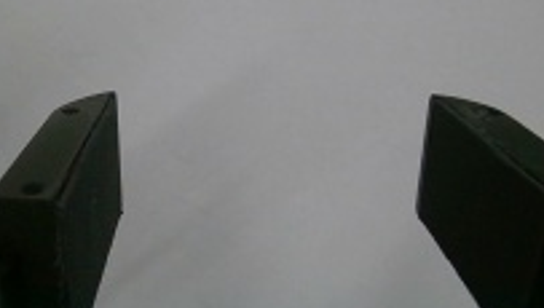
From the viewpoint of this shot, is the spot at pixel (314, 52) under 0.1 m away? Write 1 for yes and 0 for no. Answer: 0
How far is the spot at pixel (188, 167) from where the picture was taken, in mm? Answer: Roughly 163 mm from the viewpoint.
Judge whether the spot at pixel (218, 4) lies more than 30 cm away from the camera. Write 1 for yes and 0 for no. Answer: 0
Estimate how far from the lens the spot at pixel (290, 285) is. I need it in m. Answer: I'd estimate 0.158 m.
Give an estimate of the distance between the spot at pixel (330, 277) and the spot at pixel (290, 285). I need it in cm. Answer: Straight line: 1.2 cm.
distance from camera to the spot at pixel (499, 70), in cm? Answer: 20.6 cm.
